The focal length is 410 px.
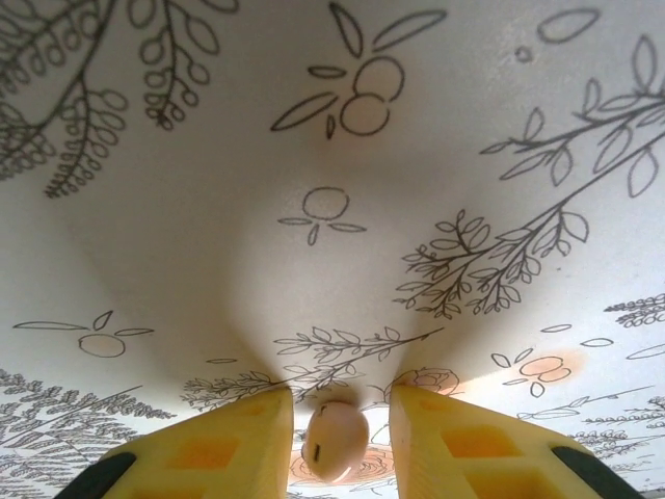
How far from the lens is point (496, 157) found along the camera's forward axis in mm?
48

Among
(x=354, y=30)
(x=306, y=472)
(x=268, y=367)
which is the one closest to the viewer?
(x=354, y=30)

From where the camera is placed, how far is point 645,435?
0.120 metres

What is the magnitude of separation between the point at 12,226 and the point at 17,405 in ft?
0.200

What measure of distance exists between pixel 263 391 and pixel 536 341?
0.187ft

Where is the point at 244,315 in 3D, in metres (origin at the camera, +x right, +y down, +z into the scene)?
(-0.015, 0.011, 0.068)

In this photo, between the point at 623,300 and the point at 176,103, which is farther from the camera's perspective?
the point at 623,300

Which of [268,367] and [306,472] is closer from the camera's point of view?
[268,367]

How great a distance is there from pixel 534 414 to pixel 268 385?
2.76 inches

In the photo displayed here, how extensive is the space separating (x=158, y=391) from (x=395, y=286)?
0.059 meters

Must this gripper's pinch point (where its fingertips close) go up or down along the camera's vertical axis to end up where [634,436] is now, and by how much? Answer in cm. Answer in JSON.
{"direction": "down", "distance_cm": 2.0}

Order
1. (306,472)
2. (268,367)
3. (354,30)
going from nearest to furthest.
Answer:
(354,30), (268,367), (306,472)

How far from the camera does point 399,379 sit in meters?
0.088

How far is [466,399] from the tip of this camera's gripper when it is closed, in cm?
3.0

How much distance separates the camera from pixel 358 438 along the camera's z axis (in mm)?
87

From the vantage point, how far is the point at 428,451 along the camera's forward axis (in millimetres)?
62

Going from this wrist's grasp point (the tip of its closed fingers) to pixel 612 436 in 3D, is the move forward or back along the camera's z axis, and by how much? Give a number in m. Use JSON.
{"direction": "forward", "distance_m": 0.027}

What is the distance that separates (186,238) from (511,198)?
4.3 centimetres

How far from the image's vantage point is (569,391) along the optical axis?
0.096m

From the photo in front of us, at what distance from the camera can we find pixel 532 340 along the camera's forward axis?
7.8 cm

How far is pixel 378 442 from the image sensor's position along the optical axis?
0.114 metres

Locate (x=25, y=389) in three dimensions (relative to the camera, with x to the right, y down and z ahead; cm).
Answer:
(-6.5, 2.9, 8.4)

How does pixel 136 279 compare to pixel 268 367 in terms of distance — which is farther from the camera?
pixel 268 367

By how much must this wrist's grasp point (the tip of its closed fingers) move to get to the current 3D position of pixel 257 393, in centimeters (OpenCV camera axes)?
(-1.8, -0.4, -0.6)

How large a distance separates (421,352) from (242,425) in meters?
0.036

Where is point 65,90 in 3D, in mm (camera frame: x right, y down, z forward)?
(-27, -16, 40)

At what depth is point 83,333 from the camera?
0.230ft
